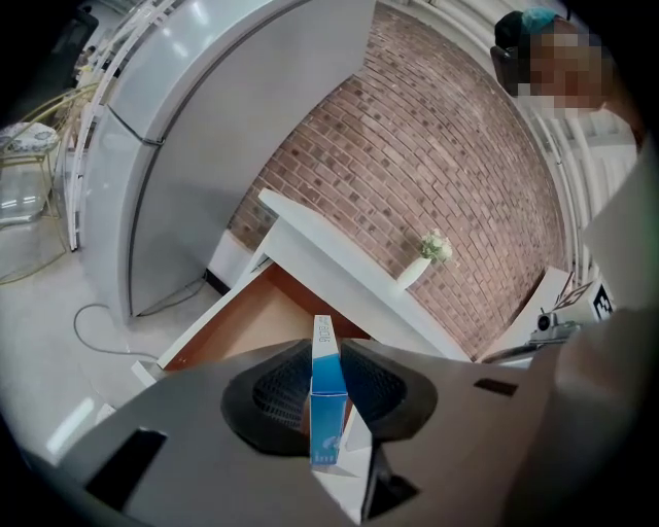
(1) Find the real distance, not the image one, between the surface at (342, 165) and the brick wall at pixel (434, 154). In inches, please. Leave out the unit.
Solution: 19.6
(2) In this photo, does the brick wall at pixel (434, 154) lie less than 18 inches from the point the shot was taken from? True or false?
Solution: false
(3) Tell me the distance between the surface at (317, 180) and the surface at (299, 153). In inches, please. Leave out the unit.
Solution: 6.7
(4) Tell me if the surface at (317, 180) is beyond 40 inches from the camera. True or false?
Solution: false
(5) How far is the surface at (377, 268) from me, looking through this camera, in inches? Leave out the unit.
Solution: 31.7
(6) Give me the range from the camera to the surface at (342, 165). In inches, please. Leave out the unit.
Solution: 26.7
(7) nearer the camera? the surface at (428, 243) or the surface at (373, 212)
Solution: surface at (428, 243)
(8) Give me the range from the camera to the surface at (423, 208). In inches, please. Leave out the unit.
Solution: 27.9
